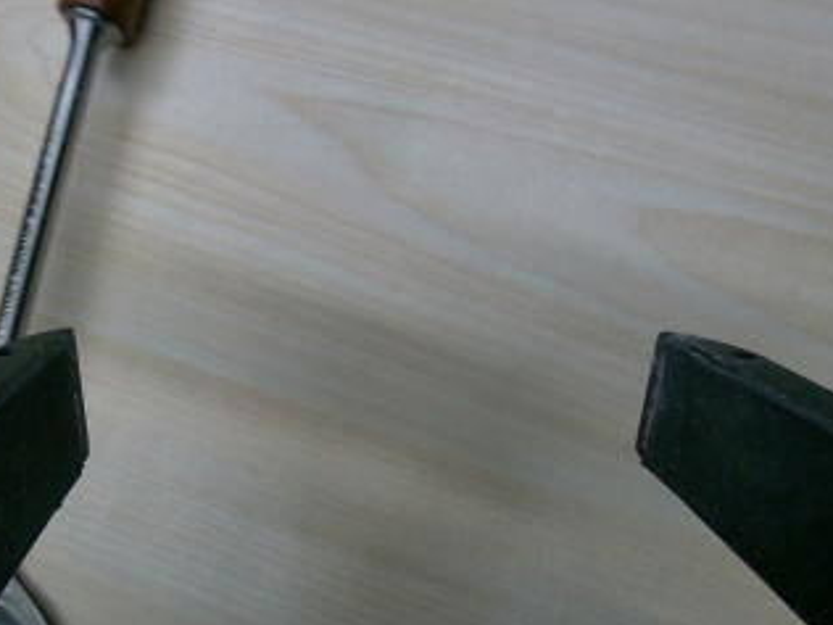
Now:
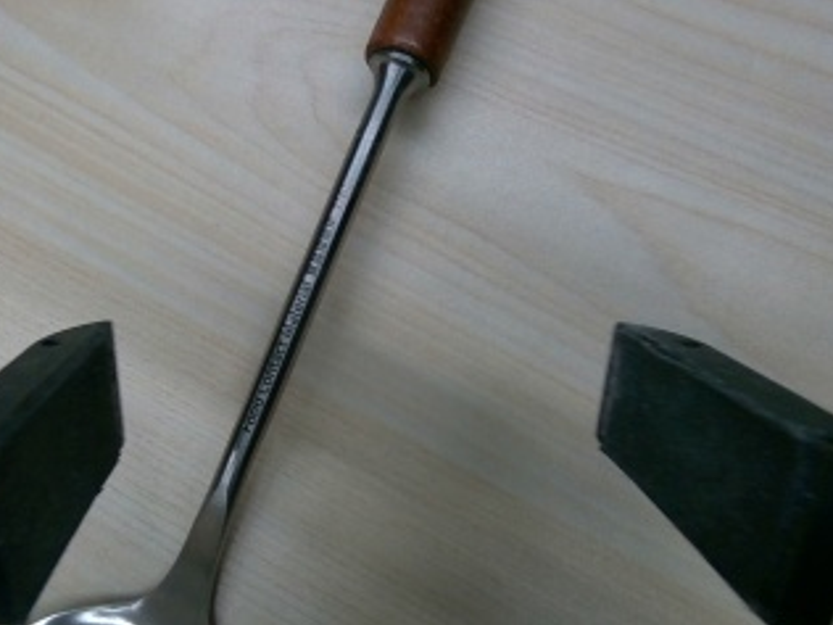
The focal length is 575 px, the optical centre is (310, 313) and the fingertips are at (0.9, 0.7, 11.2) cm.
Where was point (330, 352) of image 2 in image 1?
[80, 289]
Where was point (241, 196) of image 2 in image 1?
out of view
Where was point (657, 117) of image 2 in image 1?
[340, 32]
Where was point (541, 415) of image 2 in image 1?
[276, 314]
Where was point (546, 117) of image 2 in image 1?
[246, 48]
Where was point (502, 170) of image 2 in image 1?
[213, 102]
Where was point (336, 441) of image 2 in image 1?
[100, 371]
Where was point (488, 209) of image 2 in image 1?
[206, 139]
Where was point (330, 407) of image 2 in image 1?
[90, 340]
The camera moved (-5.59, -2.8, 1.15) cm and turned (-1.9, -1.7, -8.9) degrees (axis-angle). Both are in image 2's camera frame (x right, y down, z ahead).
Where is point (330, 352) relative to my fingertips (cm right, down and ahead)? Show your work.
In image 1: (80, 289)
Lens distortion: small
With the camera's turn undone = (80, 289) rotated by (1.9, 1.7, 8.9) degrees = (107, 237)
Disparity in x = 107 - 330 = -223 px
Pixels from centre = 107 - 310 = -203 px
Depth = (focal length · move right - pixels from centre · move ahead) / disparity = (575 · (-5.59) - (-203) · 1.15) / (-223) = (-3214.25 - (-233.45)) / (-223) = -2980.8 / (-223) = 13.4 cm
Right of the camera = (x - centre x) · depth / focal length = (330 - 310) · 13.4 / 575 = 0.5 cm
Down from the camera = (y - centre y) · depth / focal length = (352 - 313) · 13.4 / 575 = 0.9 cm
From the fingertips = (right, down, depth) - fingertips = (0.5, 0.9, 13.4) - (0.9, 0.7, 11.2) = (-0.4, 0.2, 2.2) cm
Is that point where the fingertips would close? no
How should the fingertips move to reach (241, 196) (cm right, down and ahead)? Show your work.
In image 1: out of view, so can't triangulate
Depth ≈ 14.1 cm
Right of the camera = (x - centre x) · depth / focal length = (241 - 310) · 14.1 / 575 = -1.7 cm
Down from the camera = (y - centre y) · depth / focal length = (196 - 313) · 14.1 / 575 = -2.9 cm
From the fingertips = (right, down, depth) - fingertips = (-1.7, -2.9, 14.1) - (0.9, 0.7, 11.2) = (-2.6, -3.6, 2.9) cm
Is that point where the fingertips would close? no
